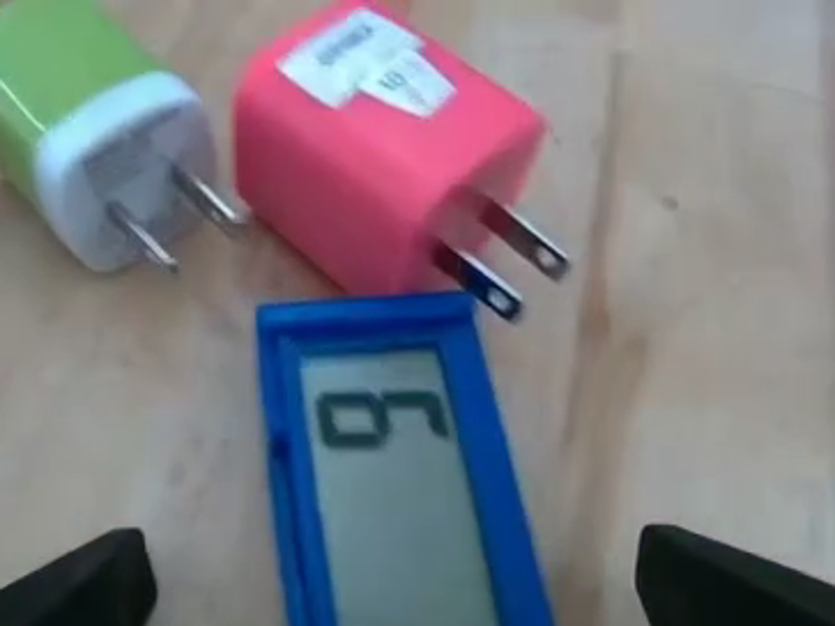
In image space, the end effector points at the green charger at <77, 116> after moving up.
In the photo, the green charger at <77, 116> is found to the left of the gripper.
Right now, the pink charger at <369, 127> is 2 inches from the gripper tips.
